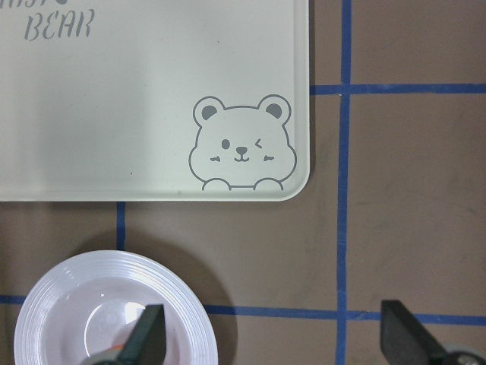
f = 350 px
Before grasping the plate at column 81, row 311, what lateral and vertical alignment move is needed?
0.19 m to the left, 0.11 m down

